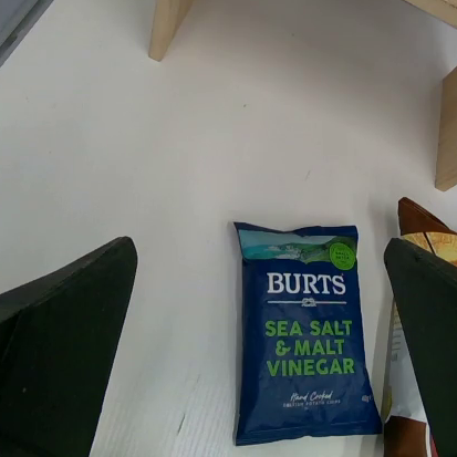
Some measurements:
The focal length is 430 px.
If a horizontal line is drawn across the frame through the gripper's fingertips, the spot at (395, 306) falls below it.
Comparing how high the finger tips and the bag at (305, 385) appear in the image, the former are higher.
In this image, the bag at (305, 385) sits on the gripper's right.
